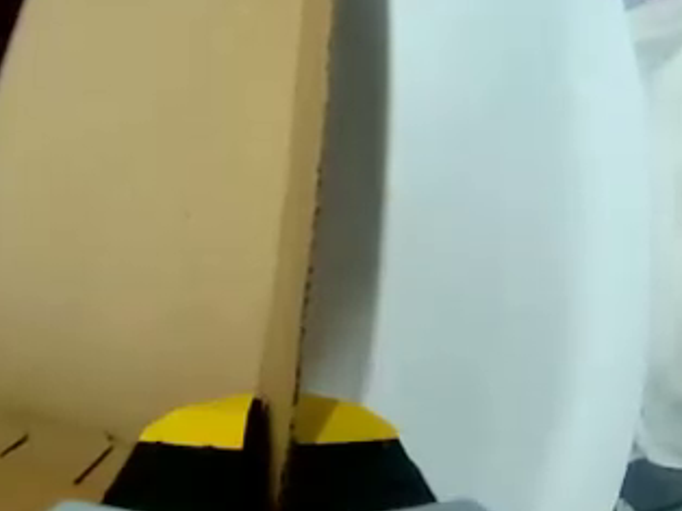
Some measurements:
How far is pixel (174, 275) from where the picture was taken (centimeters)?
around 14.7 cm
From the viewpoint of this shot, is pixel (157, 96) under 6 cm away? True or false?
false
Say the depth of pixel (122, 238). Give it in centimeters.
around 14.5 cm
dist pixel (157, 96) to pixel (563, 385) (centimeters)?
around 19.8 cm
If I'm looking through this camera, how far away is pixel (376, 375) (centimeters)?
around 16.0 cm
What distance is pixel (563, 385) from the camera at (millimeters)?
around 172 mm
